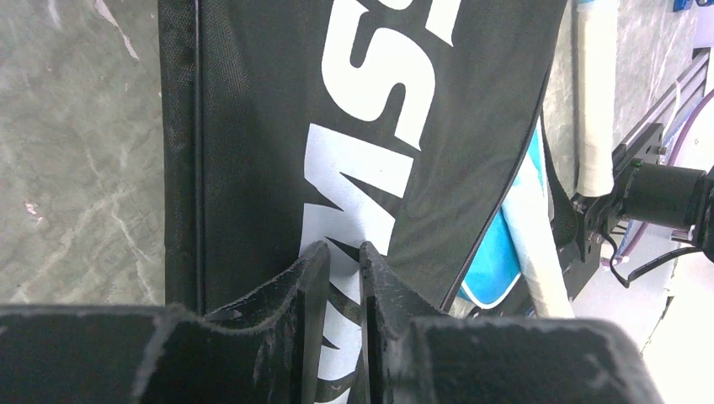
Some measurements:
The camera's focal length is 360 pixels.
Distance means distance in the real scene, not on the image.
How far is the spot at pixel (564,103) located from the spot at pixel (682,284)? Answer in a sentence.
The vector from the spot at pixel (564,103) to the spot at pixel (682,284) has a length of 78.1 centimetres.
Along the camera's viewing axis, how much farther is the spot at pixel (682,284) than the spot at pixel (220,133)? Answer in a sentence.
The range offset of the spot at pixel (682,284) beyond the spot at pixel (220,133) is 66.5 centimetres.
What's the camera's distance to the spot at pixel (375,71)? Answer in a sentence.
Looking through the camera, the spot at pixel (375,71) is about 13.8 centimetres away.
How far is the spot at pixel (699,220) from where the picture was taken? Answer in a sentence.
The camera is separated from the spot at pixel (699,220) by 34.1 centimetres.
